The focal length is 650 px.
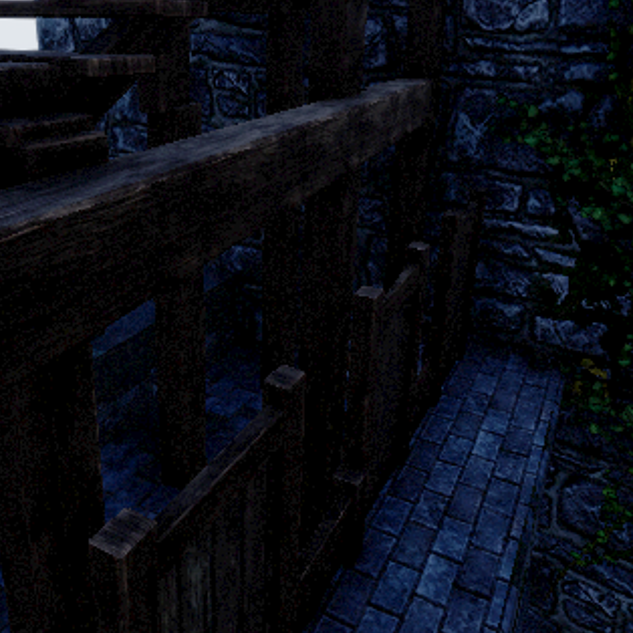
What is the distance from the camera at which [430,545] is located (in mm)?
4350

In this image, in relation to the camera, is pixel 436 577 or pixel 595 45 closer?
pixel 436 577

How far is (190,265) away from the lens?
7.05 ft

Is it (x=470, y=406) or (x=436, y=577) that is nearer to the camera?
(x=436, y=577)

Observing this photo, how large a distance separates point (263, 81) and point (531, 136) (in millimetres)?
3026

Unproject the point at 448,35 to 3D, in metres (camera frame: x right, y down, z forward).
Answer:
(1.23, -2.68, 5.99)

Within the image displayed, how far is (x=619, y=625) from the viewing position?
7368 millimetres

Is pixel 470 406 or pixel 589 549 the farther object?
pixel 589 549

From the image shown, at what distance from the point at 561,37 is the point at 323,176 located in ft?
11.5

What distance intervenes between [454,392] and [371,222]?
2085 millimetres

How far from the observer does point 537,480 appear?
16.5 ft

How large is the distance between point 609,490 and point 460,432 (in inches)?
88.5

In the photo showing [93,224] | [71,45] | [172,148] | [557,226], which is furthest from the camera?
[71,45]

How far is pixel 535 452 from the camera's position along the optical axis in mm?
5324

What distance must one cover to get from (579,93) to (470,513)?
3631 mm

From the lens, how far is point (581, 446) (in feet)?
22.5

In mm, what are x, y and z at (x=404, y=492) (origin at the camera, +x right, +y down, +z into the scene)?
(589, 1207, 4779)

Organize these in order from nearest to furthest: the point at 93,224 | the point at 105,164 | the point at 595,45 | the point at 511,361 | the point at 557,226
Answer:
the point at 93,224 < the point at 105,164 < the point at 595,45 < the point at 557,226 < the point at 511,361

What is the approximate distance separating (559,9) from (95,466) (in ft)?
17.2

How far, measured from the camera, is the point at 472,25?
5.86m

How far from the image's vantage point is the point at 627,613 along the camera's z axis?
7272 millimetres

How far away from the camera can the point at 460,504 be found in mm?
4711

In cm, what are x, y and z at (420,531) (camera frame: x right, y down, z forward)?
(65, 136, 445)
